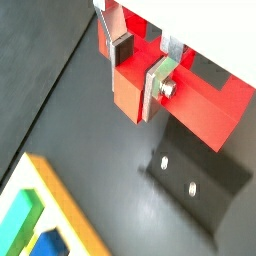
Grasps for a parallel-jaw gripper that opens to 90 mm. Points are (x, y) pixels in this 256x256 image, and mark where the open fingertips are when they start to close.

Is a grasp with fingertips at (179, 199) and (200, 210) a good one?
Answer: No

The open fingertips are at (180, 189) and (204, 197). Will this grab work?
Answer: Yes

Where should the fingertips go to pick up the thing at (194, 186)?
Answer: [[182, 184], [203, 193]]

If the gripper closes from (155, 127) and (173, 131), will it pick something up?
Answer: No

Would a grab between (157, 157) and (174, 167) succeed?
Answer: Yes

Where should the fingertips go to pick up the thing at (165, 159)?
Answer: [[155, 161], [174, 165]]

